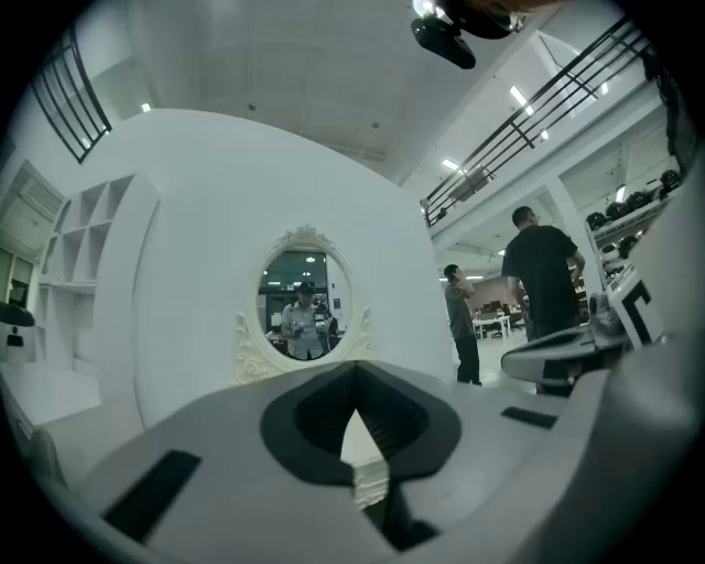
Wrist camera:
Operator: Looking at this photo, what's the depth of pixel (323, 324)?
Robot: I'd estimate 744 mm.
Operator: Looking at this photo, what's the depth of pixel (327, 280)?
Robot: I'd estimate 804 mm.
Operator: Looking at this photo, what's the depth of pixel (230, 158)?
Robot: I'd estimate 757 mm.
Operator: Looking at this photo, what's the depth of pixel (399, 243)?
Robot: I'd estimate 1022 mm.
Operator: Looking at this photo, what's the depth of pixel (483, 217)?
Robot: I'd estimate 1909 mm.
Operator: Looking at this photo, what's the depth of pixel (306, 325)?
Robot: I'd estimate 717 mm.
